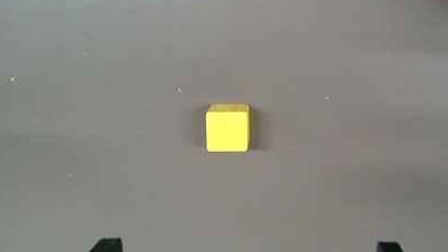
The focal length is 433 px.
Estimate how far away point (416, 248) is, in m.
0.600
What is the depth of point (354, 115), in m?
0.566
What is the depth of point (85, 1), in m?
0.544
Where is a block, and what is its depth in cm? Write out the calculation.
Position in the image: (228, 128)
Endpoints: (228, 104), (228, 151)
Size in pixels = 151 - 104 = 47 px
Physical size: about 5.9 cm
Distance from the camera = focal length * physical size / size in pixels = 433 * 5.9 / 47 = 54.4 cm
